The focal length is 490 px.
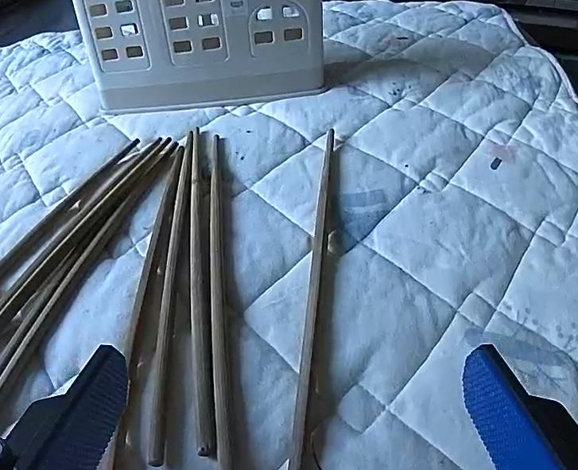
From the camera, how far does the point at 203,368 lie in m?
0.202

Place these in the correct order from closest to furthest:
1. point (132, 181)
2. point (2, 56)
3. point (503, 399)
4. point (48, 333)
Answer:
point (503, 399) → point (48, 333) → point (132, 181) → point (2, 56)

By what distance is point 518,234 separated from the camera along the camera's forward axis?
252 millimetres

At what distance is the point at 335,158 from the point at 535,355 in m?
0.176

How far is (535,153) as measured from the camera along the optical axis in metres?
0.304

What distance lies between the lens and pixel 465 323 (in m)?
0.214

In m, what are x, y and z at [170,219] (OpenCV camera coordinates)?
(-0.069, -0.009, 0.279)

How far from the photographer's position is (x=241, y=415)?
19.0 cm

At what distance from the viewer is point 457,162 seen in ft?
0.990

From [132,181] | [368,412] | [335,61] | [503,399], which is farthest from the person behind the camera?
[335,61]

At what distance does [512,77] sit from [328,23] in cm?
21.1

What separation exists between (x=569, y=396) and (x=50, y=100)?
47.4 centimetres

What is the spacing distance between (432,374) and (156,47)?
0.298 metres

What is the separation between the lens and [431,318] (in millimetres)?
218

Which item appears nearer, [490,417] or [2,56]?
[490,417]

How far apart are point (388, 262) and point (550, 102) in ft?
0.773

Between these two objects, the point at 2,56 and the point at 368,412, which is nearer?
the point at 368,412

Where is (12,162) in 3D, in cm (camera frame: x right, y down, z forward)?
(-22.3, -5.7, 34.7)

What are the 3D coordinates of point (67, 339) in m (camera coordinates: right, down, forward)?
(-0.109, 0.052, 0.220)

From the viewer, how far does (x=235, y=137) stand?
0.339 meters

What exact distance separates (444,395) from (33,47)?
2.030ft

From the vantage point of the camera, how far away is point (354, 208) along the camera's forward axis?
0.909ft

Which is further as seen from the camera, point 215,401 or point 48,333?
point 48,333
